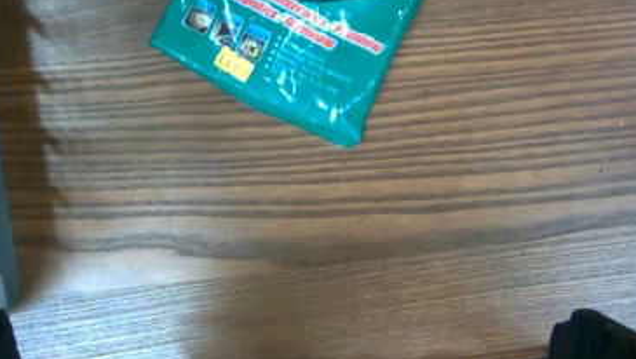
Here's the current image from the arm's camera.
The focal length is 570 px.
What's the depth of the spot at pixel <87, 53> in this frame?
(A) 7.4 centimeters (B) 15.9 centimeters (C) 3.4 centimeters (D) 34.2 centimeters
(D) 34.2 centimeters
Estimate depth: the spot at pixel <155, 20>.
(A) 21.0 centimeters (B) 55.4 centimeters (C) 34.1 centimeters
(C) 34.1 centimeters
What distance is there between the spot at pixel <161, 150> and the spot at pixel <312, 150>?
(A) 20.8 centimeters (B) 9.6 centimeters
(B) 9.6 centimeters
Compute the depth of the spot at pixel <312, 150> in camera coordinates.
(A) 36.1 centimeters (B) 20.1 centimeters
(A) 36.1 centimeters
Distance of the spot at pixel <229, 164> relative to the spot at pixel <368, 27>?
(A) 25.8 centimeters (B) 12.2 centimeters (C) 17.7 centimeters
(B) 12.2 centimeters
